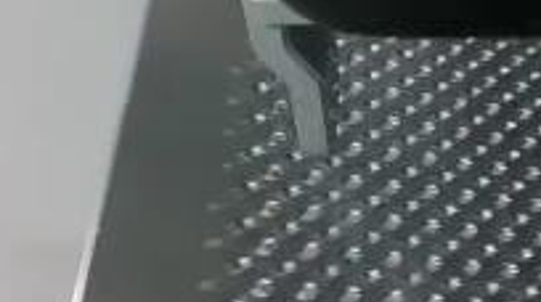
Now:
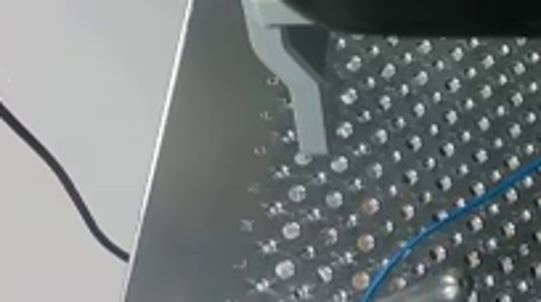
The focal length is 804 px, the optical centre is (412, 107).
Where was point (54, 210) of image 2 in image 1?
out of view
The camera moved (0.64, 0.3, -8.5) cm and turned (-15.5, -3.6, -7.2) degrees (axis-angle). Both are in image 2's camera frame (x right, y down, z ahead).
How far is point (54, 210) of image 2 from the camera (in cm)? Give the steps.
Same point in image 1: out of view, so can't triangulate
Depth ~ 86.8 cm
